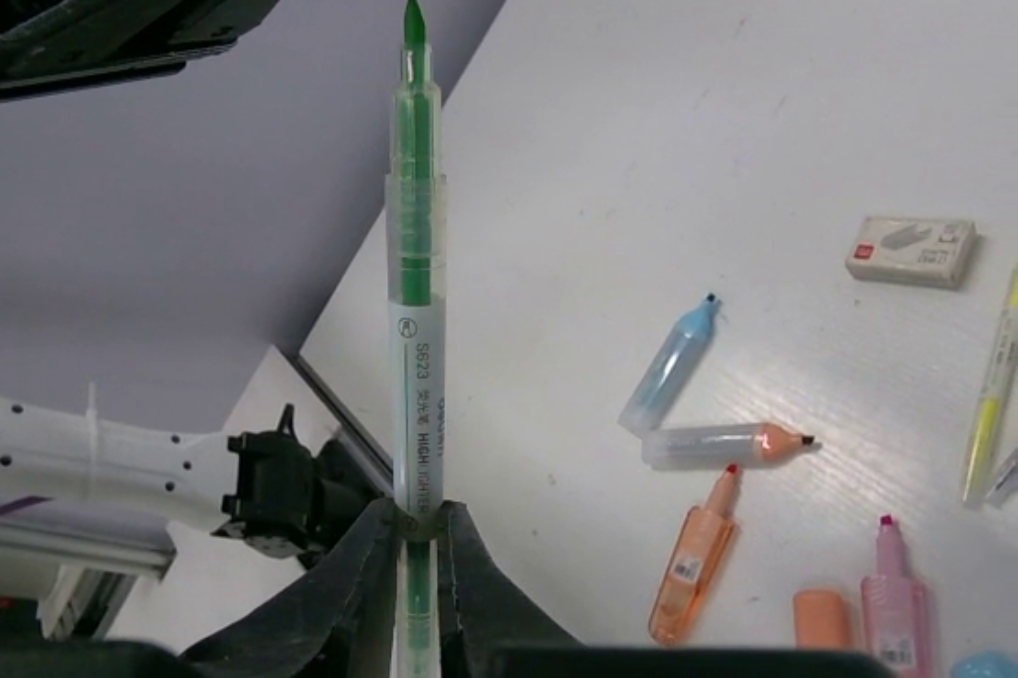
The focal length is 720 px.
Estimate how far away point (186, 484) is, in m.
0.511
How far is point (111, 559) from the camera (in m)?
0.842
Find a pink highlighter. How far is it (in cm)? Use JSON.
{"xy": [893, 596], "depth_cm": 34.6}
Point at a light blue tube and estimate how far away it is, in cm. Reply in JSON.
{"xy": [689, 339], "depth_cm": 46.7}
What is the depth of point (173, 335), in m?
0.779
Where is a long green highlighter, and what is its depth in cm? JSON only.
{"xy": [416, 184], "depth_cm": 11.4}
